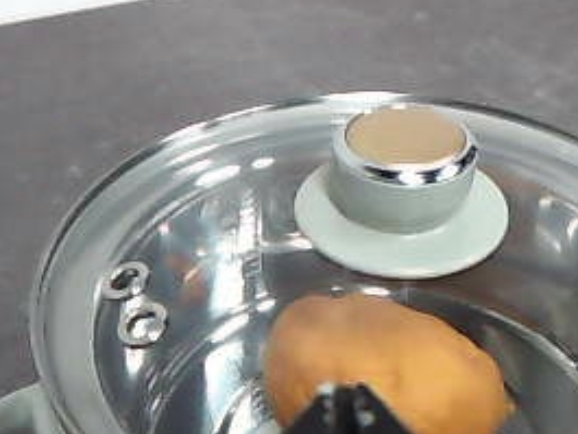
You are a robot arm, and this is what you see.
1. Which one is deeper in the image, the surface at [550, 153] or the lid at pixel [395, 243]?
The surface at [550, 153]
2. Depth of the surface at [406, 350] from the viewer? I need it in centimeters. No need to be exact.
32 centimeters
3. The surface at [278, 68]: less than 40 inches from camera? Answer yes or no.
Yes
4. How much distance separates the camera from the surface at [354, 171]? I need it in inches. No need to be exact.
12 inches
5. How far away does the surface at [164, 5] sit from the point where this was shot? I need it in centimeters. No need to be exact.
82 centimeters
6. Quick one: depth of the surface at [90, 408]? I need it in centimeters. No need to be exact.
30 centimeters
